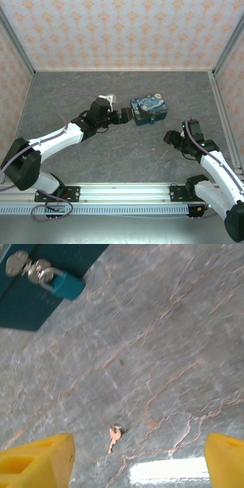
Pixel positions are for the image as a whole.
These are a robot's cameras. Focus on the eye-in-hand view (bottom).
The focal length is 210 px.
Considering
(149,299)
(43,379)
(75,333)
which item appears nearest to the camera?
(149,299)

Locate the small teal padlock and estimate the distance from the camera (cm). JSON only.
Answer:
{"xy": [65, 284], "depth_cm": 19.7}

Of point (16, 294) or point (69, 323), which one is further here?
point (69, 323)

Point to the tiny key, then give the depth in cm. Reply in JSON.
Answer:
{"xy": [113, 436], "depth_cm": 20.1}

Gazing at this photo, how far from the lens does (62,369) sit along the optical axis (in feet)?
0.767

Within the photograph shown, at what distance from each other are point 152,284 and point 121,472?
176mm

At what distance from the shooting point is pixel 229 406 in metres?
0.146

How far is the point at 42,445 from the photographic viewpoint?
81 millimetres

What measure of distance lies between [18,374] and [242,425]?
0.852ft

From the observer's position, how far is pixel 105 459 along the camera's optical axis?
0.208 metres

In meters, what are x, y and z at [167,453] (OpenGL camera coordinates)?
(0.039, -0.075, -0.173)

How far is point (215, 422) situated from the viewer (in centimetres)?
15.1

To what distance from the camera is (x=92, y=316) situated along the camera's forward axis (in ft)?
0.686

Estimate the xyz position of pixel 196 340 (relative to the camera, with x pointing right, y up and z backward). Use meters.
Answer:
(0.058, 0.020, -0.156)

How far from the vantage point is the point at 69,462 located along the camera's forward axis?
0.091 meters

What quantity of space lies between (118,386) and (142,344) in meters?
0.046

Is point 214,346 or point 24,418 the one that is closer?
point 214,346

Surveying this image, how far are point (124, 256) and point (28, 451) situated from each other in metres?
0.175

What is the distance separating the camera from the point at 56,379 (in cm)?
23.9
